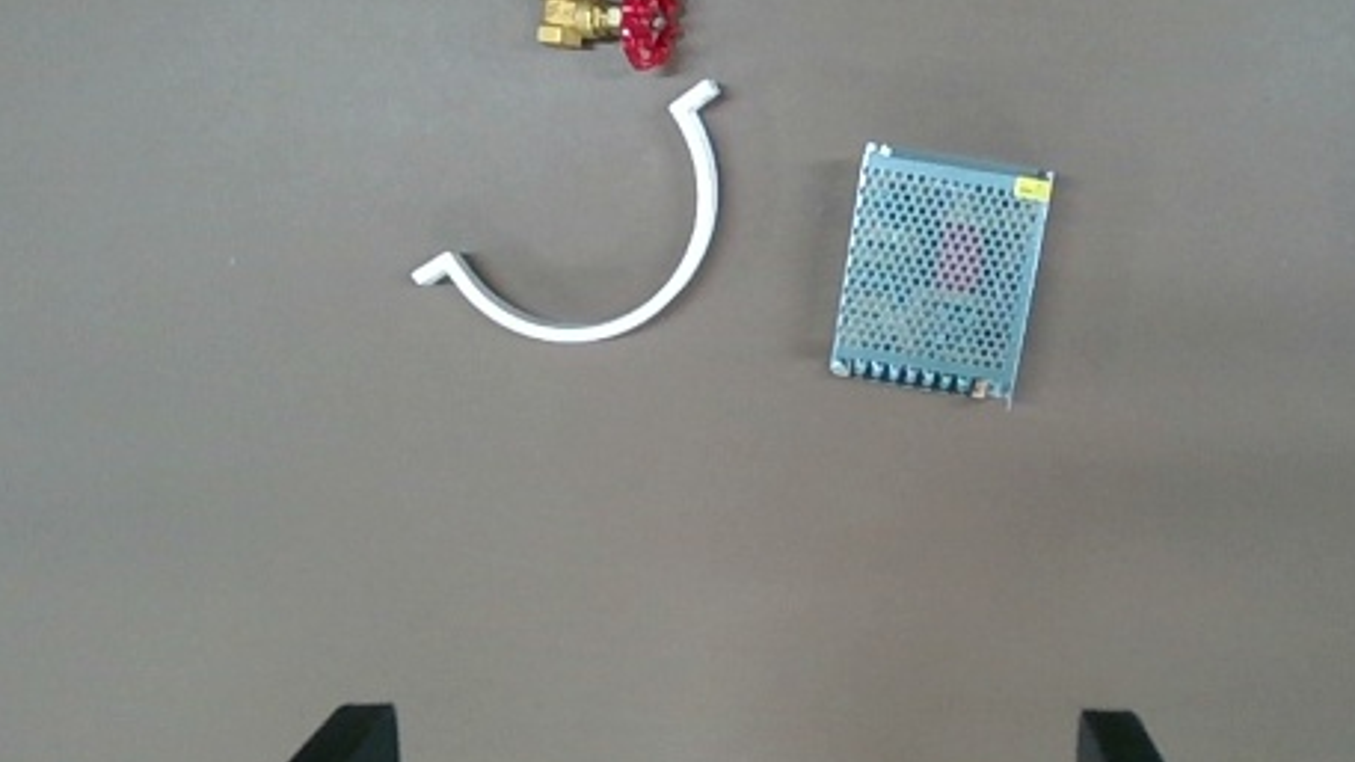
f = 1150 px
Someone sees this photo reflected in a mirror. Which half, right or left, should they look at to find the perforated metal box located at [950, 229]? left
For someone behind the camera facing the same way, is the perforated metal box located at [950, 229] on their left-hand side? no
